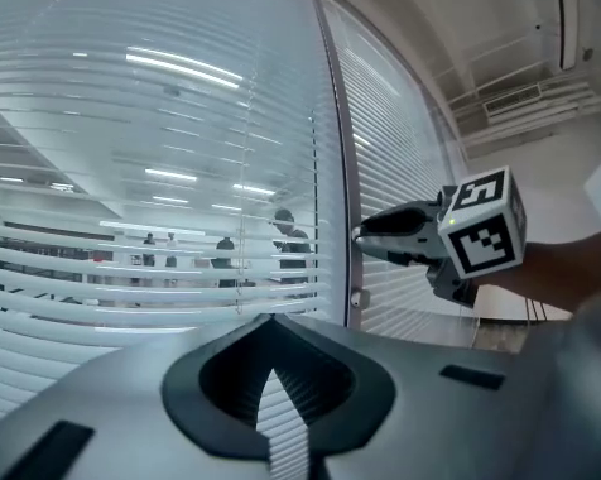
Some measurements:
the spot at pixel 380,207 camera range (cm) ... 36.4
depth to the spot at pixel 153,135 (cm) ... 14.5
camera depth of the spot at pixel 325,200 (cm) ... 27.9
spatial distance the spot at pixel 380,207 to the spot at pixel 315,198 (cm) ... 16.6
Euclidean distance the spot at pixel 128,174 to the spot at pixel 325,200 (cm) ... 24.9
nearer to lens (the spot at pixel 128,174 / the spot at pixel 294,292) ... spot at pixel 128,174
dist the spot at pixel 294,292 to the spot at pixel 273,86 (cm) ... 29.6
